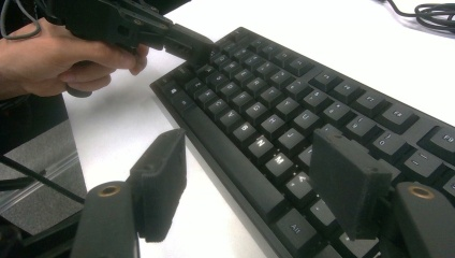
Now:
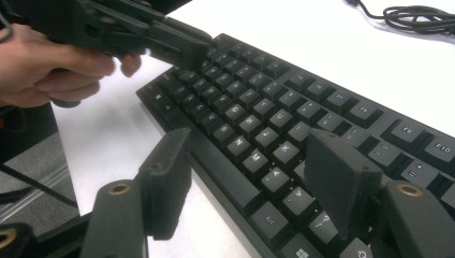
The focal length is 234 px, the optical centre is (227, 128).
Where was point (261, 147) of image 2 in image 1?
[285, 149]
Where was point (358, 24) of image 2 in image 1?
[387, 21]
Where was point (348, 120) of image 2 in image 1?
[380, 125]
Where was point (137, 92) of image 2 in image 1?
[151, 85]
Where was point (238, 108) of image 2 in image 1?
[260, 106]
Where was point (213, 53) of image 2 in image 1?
[231, 47]
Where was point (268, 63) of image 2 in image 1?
[291, 60]
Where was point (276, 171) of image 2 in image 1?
[302, 176]
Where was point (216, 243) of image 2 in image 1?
[234, 248]
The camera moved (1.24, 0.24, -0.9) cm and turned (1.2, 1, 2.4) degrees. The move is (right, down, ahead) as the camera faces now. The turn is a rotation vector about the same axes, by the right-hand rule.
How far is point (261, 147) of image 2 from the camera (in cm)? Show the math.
In image 1: (285, 149)
Lens distortion: small
With the camera's turn undone = (285, 149) rotated by (-1.2, -1, -2.4) degrees = (282, 151)
Disparity in x = 282 − 261 = 21 px
Pixels from centre = 282 − 227 = 55 px
Depth = (focal length × move right − pixels from centre × move ahead) / disparity = (234 × 1.24 − 55 × (-0.9)) / 21 = (290.16 − (-49.5)) / 21 = 339.66 / 21 = 16.2 cm
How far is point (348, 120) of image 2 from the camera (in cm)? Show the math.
In image 1: (380, 125)
Lens distortion: small
With the camera's turn undone = (380, 125) rotated by (-1.2, -1, -2.4) degrees = (374, 124)
Disparity in x = 374 − 348 = 26 px
Pixels from centre = 374 − 227 = 147 px
Depth = (focal length × move right − pixels from centre × move ahead) / disparity = (234 × 1.24 − 147 × (-0.9)) / 26 = (290.16 − (-132.3)) / 26 = 422.46 / 26 = 16.2 cm
